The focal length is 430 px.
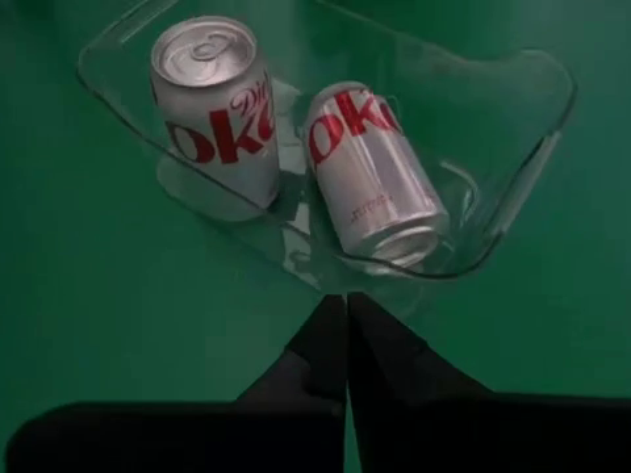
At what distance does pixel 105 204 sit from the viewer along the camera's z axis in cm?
32.2

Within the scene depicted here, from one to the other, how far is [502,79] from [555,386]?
0.264 m

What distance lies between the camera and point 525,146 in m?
0.354

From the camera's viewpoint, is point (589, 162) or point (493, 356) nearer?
point (493, 356)

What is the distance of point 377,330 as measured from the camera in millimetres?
83

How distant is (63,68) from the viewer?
1.287 ft

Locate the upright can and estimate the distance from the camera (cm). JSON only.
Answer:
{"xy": [203, 97], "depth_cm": 21.8}

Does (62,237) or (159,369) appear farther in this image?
(62,237)

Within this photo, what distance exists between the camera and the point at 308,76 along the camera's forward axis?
390 millimetres

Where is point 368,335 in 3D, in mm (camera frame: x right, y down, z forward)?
(10, 19, 80)

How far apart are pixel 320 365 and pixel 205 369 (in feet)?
0.713

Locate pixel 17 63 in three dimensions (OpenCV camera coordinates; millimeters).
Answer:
(-287, -167, 395)

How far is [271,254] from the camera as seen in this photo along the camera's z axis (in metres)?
0.304

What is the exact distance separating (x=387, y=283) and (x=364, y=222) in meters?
0.064

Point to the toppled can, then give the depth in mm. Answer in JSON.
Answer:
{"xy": [372, 171], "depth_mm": 253}

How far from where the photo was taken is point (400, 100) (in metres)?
0.377

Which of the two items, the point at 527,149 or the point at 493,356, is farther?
the point at 527,149

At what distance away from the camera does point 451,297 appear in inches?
11.46

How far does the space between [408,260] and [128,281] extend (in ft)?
0.624
